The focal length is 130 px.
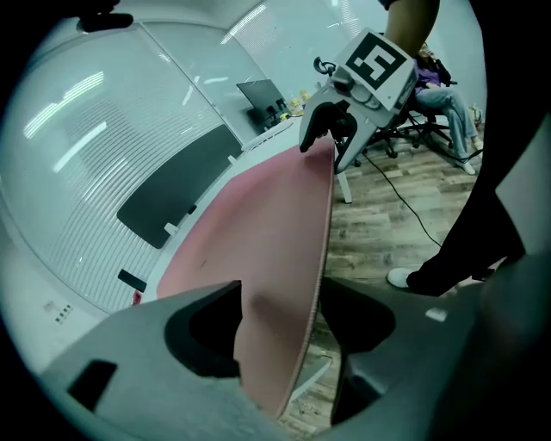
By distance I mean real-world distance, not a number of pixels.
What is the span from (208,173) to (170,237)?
1.238 feet

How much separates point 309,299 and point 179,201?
652 mm

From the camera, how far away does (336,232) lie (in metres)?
0.94

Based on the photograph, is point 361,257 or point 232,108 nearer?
point 361,257

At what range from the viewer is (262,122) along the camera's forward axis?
1.04 m

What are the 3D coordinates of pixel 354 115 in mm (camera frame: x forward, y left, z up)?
(138, -104, 141)

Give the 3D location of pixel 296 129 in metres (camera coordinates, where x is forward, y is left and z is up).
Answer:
(0.488, -0.074, 0.373)

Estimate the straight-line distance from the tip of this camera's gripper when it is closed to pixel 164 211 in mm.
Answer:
608

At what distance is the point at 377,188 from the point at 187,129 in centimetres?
144.3

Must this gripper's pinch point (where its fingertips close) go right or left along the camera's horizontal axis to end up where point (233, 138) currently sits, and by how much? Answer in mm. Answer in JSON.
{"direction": "left", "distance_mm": 316}

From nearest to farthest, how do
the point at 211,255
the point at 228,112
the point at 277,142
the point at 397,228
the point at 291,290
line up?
the point at 291,290 → the point at 211,255 → the point at 277,142 → the point at 397,228 → the point at 228,112

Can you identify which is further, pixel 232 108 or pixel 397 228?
pixel 232 108

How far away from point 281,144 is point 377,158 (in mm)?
1336

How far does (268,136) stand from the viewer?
27.11 inches

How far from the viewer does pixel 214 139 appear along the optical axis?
663mm

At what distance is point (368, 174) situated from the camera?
1.10m

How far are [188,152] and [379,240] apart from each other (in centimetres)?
121.9

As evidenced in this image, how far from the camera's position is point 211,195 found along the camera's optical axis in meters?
0.53

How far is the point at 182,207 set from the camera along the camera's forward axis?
516mm

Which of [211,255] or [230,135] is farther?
[230,135]

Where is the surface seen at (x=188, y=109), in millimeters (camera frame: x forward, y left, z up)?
(551, 540, 647)

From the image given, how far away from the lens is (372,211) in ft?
2.85

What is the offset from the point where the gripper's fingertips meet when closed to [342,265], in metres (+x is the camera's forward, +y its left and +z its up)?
(0.658, -0.400, -0.259)

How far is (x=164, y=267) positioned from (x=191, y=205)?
321 millimetres

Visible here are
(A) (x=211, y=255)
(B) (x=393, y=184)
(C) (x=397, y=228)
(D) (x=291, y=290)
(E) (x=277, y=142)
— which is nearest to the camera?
(D) (x=291, y=290)

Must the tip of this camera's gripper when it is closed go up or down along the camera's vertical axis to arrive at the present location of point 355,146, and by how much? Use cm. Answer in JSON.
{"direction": "up", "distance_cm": 15.2}

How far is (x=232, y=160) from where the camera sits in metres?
0.75
